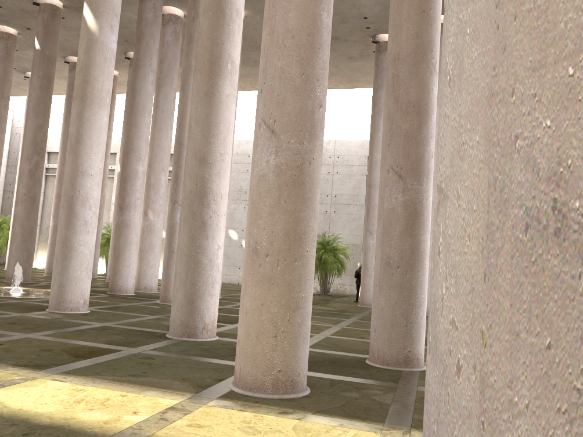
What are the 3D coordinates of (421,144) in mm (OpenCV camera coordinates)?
(1904, -1091, 7563)

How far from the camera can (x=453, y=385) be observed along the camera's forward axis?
46.7 inches

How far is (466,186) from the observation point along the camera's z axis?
47.7 inches

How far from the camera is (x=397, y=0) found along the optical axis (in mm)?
7930

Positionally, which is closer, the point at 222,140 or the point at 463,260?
the point at 463,260

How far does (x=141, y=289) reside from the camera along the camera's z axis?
18.2 meters

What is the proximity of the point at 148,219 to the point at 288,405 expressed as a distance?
14.5 meters

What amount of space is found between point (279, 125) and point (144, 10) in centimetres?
1408

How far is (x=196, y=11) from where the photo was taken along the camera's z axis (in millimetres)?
15156

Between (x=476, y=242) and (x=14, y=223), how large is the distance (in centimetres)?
1996

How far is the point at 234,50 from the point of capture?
9076 mm

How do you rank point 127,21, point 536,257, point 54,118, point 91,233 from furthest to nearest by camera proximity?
point 54,118 > point 127,21 > point 91,233 > point 536,257

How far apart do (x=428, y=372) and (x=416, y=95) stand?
682 cm

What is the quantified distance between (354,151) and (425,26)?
64.9 feet

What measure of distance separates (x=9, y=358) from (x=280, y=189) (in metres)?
3.84

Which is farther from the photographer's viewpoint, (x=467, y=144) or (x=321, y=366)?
(x=321, y=366)

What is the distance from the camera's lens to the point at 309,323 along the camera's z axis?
18.3 feet

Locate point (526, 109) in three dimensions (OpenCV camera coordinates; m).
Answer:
(0.50, -0.23, 1.10)

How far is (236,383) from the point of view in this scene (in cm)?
547

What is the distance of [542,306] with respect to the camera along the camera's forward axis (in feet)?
3.37

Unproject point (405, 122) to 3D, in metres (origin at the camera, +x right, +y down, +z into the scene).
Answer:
(1.68, -1.42, 7.60)

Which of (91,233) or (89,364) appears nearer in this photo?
(89,364)

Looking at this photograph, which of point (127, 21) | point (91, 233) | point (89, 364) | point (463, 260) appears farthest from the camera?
point (127, 21)
